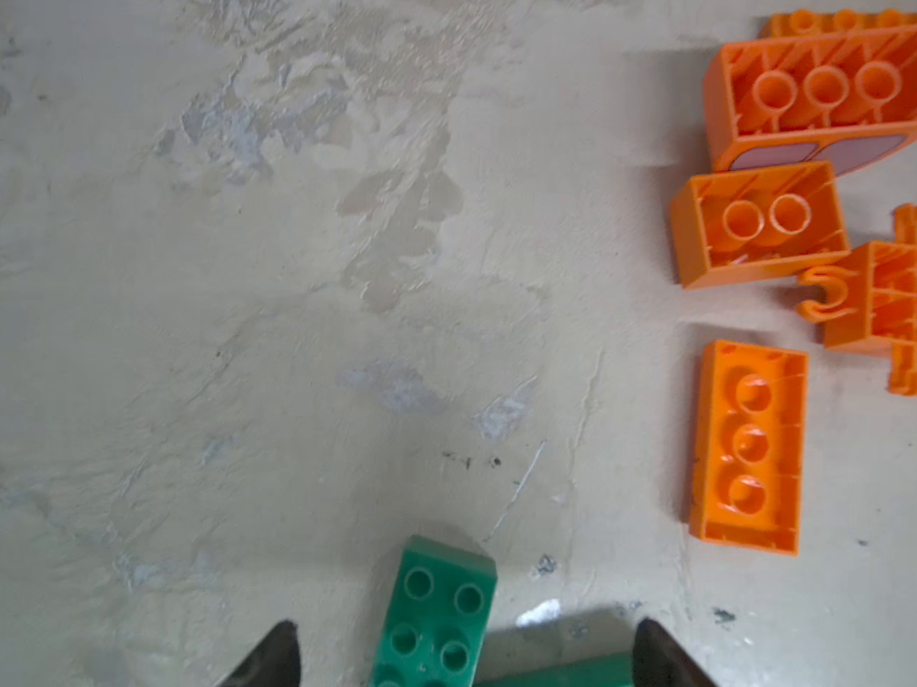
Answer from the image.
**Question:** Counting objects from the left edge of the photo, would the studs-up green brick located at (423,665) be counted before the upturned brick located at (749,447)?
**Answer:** Yes

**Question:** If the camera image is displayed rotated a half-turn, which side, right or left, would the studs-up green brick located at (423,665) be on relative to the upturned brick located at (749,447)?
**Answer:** Right

